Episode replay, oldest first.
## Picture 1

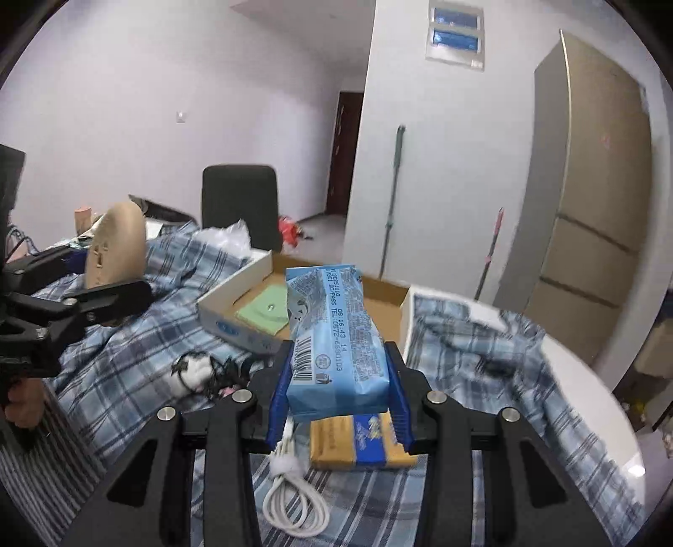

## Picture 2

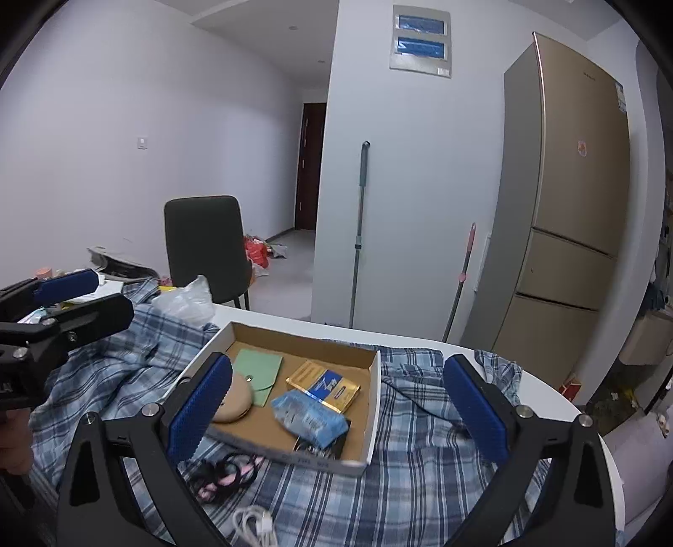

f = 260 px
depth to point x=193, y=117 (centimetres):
159.1
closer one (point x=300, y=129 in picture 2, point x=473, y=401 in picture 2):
point x=473, y=401 in picture 2
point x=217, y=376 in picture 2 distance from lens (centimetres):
9.3
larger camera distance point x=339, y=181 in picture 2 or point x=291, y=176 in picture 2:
point x=291, y=176 in picture 2
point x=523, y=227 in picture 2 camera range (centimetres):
78.2
